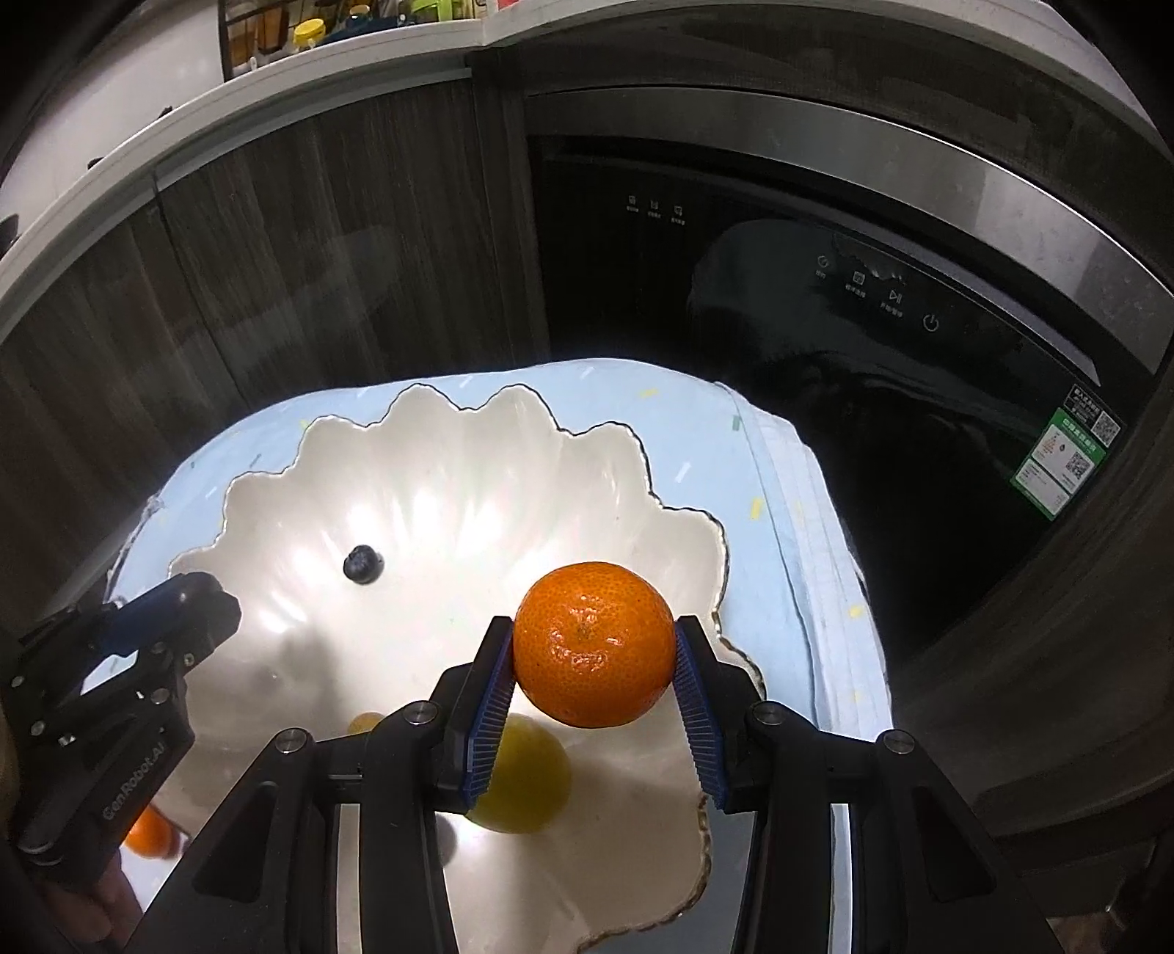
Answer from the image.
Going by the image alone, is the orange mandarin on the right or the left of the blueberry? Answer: Right
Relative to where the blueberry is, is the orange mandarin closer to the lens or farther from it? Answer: Closer
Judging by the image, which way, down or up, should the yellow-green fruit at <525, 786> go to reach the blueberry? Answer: Up
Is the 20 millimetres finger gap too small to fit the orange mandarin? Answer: Yes
